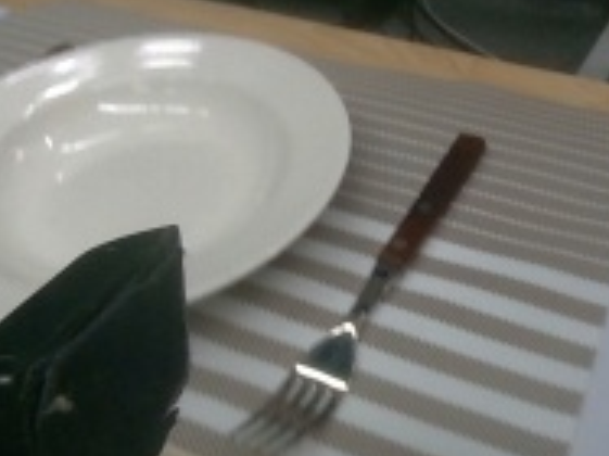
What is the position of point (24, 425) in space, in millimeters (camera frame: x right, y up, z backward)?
(-24, -17, -64)

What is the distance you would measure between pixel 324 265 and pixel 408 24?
1.53 meters

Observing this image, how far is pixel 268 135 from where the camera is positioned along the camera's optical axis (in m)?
0.36

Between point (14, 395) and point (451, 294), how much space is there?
0.25 m

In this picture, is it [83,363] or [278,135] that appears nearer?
[83,363]

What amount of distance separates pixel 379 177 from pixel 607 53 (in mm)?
1353

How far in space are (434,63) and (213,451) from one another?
12.17 inches

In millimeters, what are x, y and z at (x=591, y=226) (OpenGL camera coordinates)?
(134, 1, -316)

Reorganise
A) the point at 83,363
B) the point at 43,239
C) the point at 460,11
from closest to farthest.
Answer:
1. the point at 83,363
2. the point at 43,239
3. the point at 460,11

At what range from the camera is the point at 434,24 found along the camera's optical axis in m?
1.72

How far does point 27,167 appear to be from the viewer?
0.38 m

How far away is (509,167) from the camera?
1.158 feet

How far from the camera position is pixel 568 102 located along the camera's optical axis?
41.9cm

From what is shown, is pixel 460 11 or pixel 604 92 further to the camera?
pixel 460 11

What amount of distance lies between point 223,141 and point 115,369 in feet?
1.02

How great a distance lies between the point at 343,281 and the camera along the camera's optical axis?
1.024 ft

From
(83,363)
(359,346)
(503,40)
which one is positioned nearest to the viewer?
(83,363)

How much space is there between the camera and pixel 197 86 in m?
0.40

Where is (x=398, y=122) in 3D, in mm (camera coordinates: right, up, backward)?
(54, 59, -393)

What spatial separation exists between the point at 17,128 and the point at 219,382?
7.44 inches

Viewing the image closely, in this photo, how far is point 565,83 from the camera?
43.9 cm

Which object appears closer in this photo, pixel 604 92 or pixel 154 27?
pixel 604 92

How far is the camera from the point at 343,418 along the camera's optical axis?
263 millimetres
